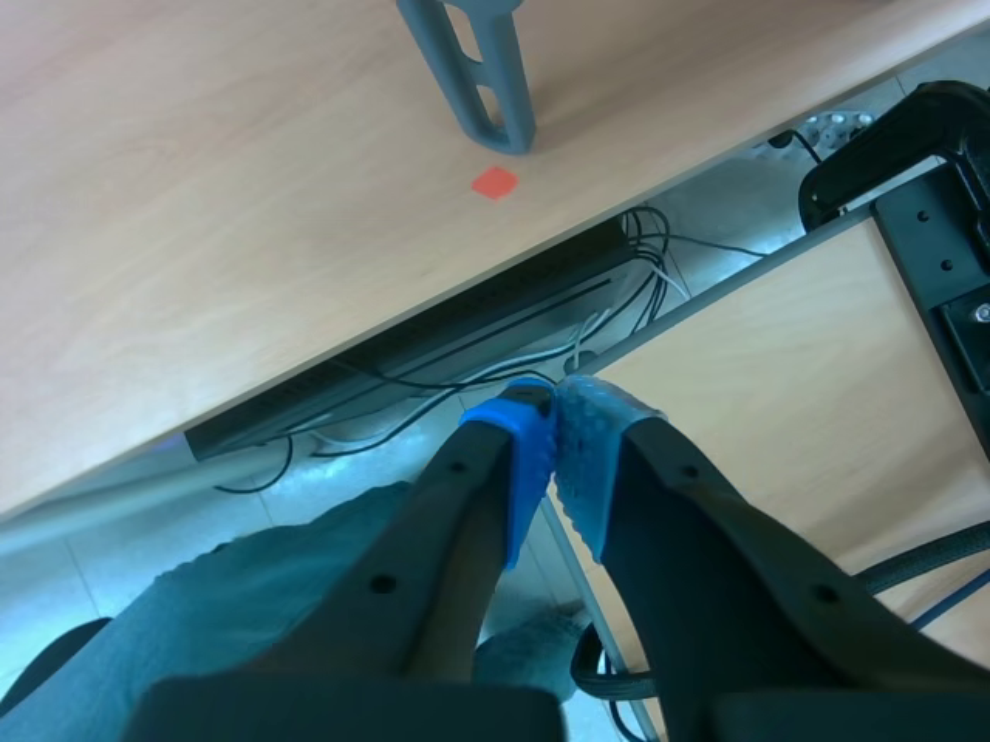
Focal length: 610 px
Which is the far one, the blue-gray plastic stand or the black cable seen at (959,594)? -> black cable
